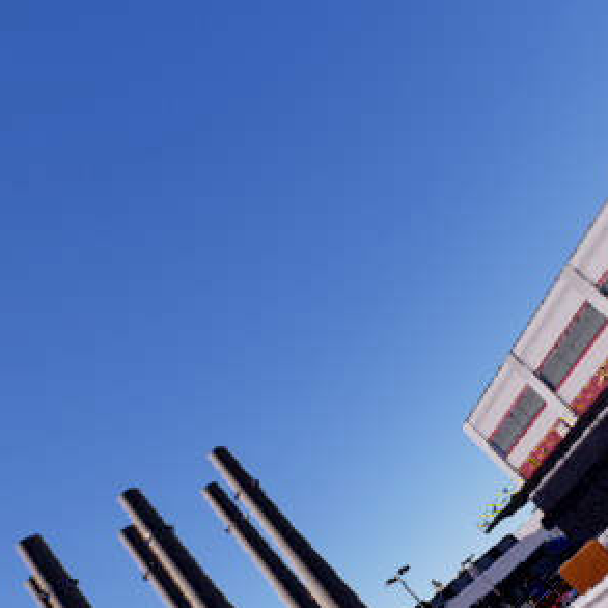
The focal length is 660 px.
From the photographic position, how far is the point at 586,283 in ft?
127

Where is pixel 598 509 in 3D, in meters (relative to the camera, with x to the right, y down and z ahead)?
(20.40, 14.06, 41.48)

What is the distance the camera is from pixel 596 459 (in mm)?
41085

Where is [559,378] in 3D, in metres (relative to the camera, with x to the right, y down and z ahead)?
(17.23, 4.95, 42.20)

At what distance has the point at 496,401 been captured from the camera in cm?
4701

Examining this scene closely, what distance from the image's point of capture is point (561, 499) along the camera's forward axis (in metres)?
42.7

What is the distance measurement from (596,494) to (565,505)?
2278 millimetres

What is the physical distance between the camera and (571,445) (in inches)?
1661

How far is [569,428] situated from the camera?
4227 centimetres

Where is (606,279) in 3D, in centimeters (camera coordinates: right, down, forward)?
(1806, -151, 3773)

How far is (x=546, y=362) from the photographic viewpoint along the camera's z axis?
42537mm

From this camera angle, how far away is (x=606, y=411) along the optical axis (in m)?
39.6

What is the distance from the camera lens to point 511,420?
46.5 m
